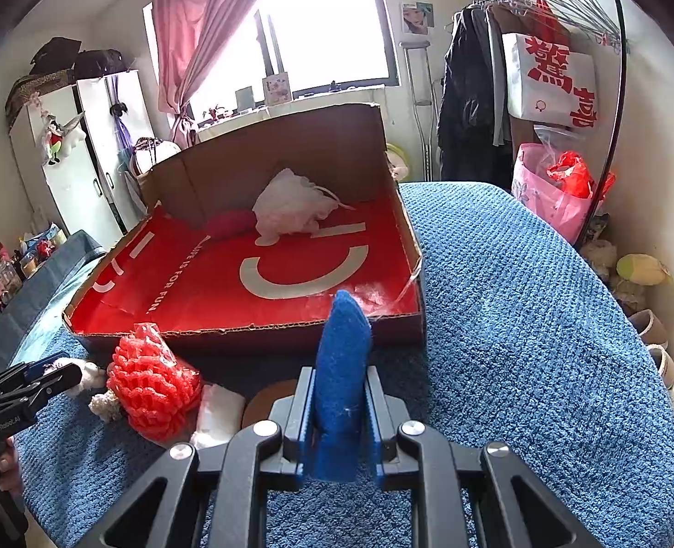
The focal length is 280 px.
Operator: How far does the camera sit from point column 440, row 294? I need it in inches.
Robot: Estimated at 8.5in.
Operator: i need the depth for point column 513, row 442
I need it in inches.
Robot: I'd estimate 4.3in.
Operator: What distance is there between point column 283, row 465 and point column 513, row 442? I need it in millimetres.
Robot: They're about 127mm apart.
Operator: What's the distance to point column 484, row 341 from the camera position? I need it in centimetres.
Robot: Depth: 17.0cm.
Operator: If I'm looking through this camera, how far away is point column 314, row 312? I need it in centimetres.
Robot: 22.2cm or so.
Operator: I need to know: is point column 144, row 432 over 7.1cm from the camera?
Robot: Yes
